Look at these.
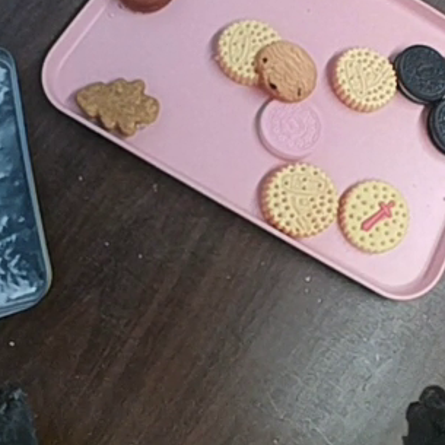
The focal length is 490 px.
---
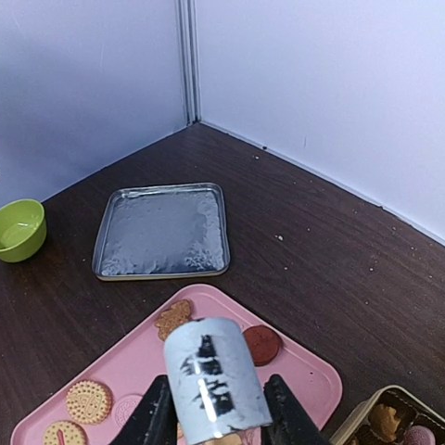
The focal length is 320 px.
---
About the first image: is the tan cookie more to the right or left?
Left.
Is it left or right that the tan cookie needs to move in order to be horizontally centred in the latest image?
Right.
